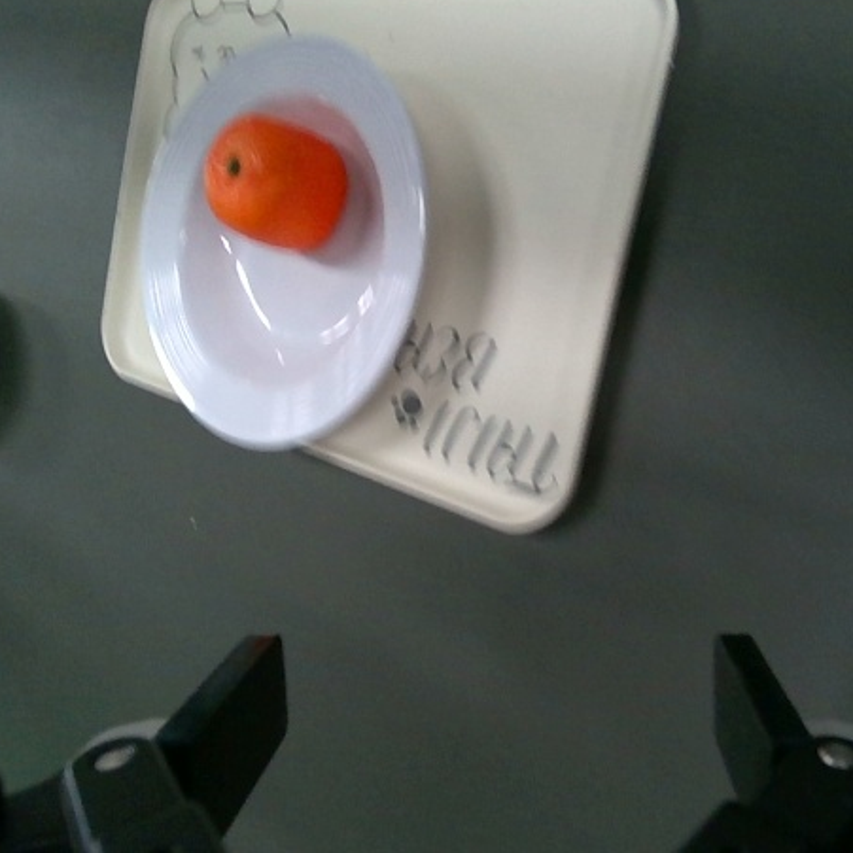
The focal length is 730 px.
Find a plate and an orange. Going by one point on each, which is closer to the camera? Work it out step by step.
Plate: at (284, 371), depth: about 43.0 cm
Orange: at (277, 184), depth: about 37.1 cm
Depths: 37.1 < 43.0
Closer to the camera: orange
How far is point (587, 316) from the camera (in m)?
0.339
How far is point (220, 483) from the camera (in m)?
0.469
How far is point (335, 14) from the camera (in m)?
0.420
